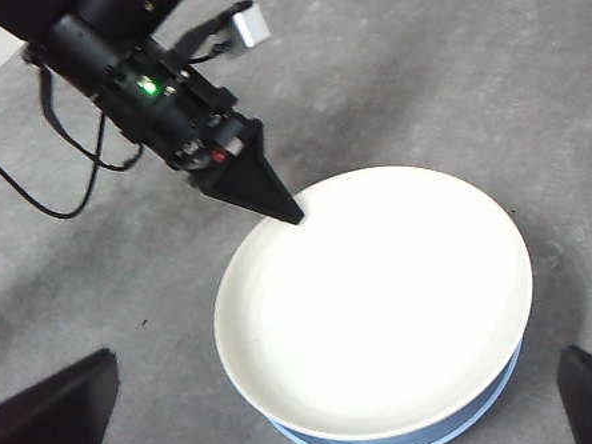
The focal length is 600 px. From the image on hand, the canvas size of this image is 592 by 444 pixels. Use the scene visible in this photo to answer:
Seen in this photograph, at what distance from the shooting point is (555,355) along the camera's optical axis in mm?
383

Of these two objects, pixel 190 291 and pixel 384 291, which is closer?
pixel 384 291

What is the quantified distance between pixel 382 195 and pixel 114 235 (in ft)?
0.92

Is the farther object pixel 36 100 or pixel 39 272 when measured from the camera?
pixel 36 100

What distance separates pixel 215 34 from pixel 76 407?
0.35 m

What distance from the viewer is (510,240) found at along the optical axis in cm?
36.8

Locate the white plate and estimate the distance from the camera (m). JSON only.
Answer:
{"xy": [374, 296], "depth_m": 0.412}

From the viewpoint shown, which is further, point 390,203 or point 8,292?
point 8,292

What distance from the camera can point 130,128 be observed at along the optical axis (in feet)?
1.26

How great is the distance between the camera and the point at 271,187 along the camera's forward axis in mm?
418

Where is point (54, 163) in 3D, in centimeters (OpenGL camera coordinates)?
(-26.7, 6.5, -68.9)

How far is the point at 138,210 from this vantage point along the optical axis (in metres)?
0.60

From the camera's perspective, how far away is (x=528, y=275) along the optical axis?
34.7 cm

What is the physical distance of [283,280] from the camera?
17.18 inches

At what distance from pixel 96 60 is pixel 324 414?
252mm

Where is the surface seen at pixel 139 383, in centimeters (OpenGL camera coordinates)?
(-12.0, -12.4, -47.4)

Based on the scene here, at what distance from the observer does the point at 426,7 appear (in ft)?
2.15

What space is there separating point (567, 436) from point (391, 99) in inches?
13.69

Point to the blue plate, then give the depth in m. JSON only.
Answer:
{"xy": [434, 442], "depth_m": 0.347}
